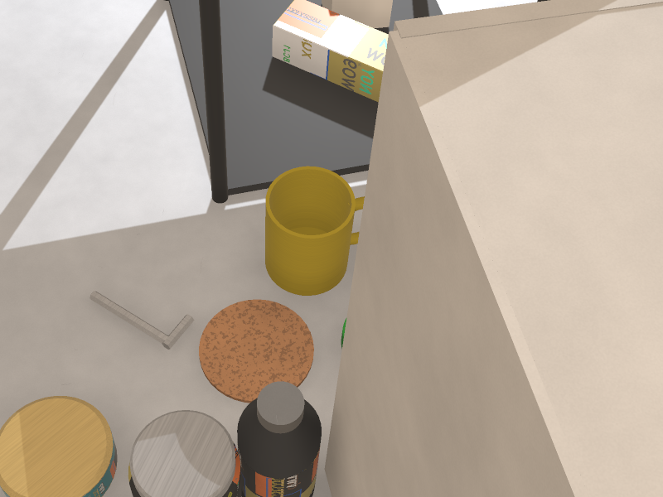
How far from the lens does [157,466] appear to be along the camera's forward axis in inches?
24.62

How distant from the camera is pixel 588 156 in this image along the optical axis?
0.343 m

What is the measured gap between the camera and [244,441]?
0.641 meters

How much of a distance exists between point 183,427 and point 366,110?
1.327 ft

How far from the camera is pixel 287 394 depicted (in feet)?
2.035

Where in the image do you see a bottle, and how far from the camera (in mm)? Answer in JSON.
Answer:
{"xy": [278, 444], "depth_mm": 626}

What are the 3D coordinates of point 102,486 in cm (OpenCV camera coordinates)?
(-16.5, 17.1, 70.4)

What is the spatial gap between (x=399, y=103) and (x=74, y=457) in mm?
436

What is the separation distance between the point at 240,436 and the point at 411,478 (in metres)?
0.205

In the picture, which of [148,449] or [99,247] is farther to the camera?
[99,247]

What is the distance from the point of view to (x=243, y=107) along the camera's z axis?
3.038 feet

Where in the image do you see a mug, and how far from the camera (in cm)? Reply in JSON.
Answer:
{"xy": [309, 214], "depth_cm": 84.4}

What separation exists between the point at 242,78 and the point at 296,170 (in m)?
0.195

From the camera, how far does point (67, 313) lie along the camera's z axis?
0.802 metres

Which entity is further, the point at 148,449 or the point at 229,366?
the point at 229,366

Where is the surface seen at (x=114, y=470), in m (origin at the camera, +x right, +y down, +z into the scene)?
(-0.159, 0.163, 0.721)

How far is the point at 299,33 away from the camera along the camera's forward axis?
3.039 feet

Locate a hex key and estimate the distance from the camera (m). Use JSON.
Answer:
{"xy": [142, 324], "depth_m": 0.792}

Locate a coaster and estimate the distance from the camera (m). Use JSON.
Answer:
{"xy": [254, 349], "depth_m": 0.789}

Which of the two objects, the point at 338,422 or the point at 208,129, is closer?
the point at 338,422

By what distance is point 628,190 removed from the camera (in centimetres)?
33.5
